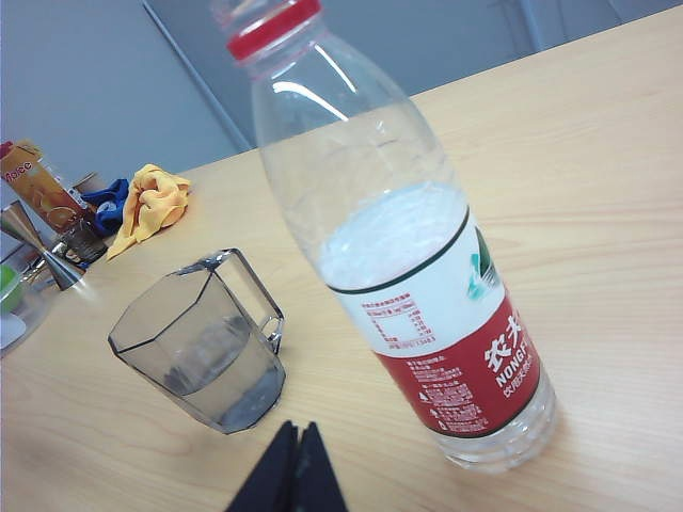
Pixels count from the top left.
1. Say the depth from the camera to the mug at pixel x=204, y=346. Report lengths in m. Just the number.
0.300
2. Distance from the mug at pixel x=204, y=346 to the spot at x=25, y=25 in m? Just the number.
2.040
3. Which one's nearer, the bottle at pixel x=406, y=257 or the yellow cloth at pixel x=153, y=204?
bottle
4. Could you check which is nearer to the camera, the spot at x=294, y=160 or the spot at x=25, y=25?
spot at x=294, y=160
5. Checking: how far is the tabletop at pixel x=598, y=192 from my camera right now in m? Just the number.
0.347
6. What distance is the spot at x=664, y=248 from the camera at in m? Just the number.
0.282
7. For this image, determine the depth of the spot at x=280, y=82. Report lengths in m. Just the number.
0.148
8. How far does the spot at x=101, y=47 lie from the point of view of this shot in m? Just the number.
2.017
